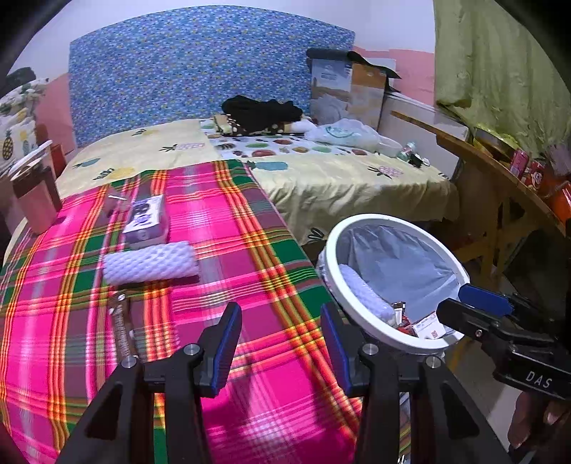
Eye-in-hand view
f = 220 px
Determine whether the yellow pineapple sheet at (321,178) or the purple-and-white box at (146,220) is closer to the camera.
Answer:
the purple-and-white box
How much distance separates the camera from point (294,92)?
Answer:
122.3 cm
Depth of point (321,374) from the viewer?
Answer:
16.3 cm
